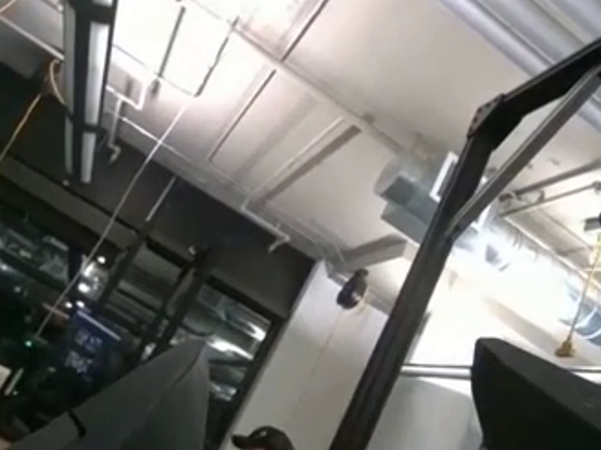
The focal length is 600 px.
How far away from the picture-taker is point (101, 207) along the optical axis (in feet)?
17.699

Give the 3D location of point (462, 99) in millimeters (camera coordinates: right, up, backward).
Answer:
(821, 633, -3055)

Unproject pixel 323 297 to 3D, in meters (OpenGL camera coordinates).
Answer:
(0.218, -0.699, -5.672)

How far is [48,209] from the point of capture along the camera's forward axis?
5232 mm

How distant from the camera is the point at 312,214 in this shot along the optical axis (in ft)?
16.798

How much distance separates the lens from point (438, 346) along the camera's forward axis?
16.444 feet

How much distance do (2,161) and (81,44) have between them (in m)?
2.819

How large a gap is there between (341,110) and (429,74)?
27.65 inches

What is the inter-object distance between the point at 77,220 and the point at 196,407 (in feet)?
18.244

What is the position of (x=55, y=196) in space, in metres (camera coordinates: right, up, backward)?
(-2.172, 0.248, -5.260)

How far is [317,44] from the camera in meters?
3.270

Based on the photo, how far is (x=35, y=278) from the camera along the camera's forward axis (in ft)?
16.605

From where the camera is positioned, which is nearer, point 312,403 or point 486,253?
point 486,253

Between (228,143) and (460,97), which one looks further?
(228,143)

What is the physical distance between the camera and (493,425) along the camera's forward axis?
0.313 ft

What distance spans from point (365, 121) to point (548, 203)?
116.5 centimetres

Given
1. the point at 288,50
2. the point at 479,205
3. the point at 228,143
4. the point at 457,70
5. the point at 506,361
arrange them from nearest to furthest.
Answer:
the point at 506,361 → the point at 479,205 → the point at 457,70 → the point at 288,50 → the point at 228,143

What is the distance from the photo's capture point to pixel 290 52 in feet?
11.331

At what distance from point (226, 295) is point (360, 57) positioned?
9.986 ft

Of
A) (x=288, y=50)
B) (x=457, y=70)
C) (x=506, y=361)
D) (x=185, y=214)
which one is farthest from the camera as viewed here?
(x=185, y=214)

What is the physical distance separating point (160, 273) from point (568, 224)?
3.497 metres

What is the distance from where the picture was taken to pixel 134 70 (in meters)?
4.472
